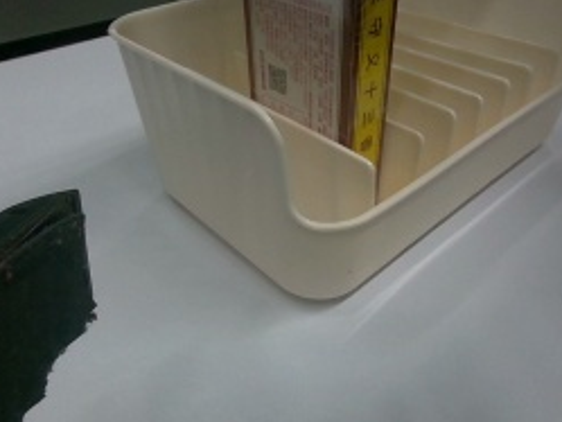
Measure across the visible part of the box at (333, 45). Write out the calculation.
Physical size ≈ 6.0 cm
Edge pixels: (249, 45), (391, 45)
Apparent size = 391 − 249 = 142 px
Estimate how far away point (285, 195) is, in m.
0.165
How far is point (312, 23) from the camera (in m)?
0.180
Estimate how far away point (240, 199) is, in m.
0.193
